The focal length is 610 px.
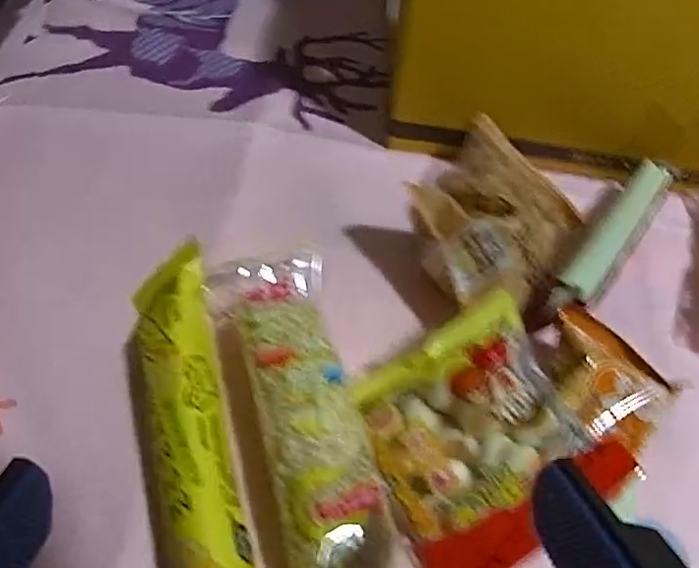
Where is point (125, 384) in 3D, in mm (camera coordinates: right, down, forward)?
(-76, 34, 195)

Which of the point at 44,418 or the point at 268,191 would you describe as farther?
the point at 268,191

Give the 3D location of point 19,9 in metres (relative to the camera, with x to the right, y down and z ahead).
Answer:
(-0.218, -0.188, 0.334)

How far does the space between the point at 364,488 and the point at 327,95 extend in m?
0.209

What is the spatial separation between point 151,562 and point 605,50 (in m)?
0.252

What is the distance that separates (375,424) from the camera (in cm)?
18.6

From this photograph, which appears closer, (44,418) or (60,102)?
(44,418)

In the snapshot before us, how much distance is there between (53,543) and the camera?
158 millimetres

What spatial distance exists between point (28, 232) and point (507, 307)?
19.3 centimetres

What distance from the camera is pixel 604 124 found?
0.831 feet

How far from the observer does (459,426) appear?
178mm

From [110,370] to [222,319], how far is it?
0.044 metres

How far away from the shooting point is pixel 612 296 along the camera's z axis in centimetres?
23.8

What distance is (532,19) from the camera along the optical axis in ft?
0.710

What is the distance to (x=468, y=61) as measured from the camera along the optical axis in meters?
0.236

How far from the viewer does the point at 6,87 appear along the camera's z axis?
0.966 feet

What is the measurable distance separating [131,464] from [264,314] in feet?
0.214

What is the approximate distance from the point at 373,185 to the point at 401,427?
0.118m

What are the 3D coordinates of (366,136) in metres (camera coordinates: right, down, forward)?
(0.009, -0.070, 0.284)

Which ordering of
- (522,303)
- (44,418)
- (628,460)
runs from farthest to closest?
(522,303) > (44,418) > (628,460)

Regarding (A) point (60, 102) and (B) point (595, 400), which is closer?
(B) point (595, 400)

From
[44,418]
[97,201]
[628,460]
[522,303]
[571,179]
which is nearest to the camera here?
[628,460]

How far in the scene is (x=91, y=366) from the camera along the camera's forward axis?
7.77 inches
